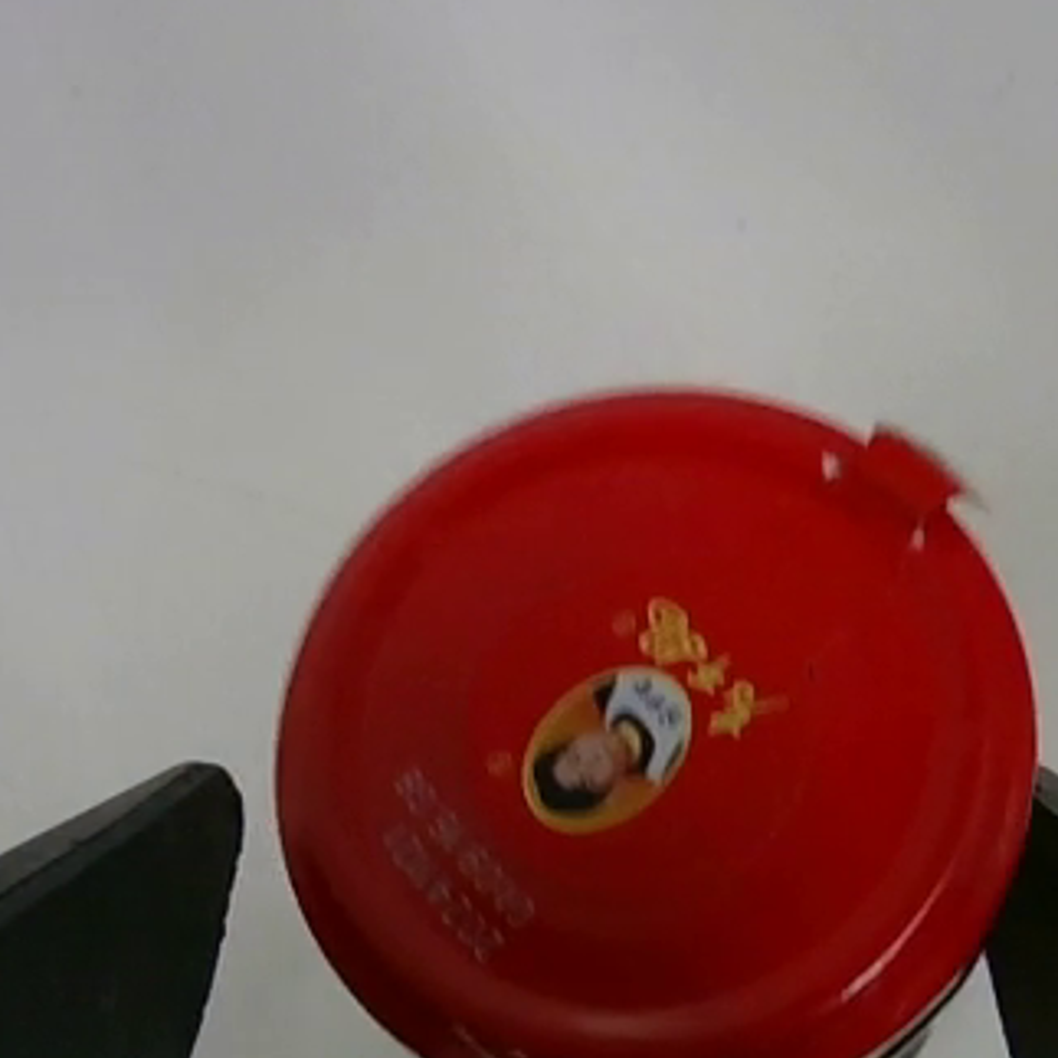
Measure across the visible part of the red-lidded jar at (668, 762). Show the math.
Physical span ≈ 6.3 cm
Endpoints: (295, 674), (1019, 845)
Span in the image = √((1019 − 295)² + (845 − 674)²) = 744 px
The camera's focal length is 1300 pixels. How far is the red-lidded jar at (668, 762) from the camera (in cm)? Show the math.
Distance from the camera = focal length × physical span ÷ span in the image = 1300 × 6.3 ÷ 744 = 11.0 cm
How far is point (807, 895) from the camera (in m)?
0.100
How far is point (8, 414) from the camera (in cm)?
30.3
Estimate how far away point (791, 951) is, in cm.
9.8
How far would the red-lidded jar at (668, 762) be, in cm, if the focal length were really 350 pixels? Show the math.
Distance from the camera = focal length × physical span ÷ span in the image = 350 × 6.3 ÷ 744 = 3.0 cm
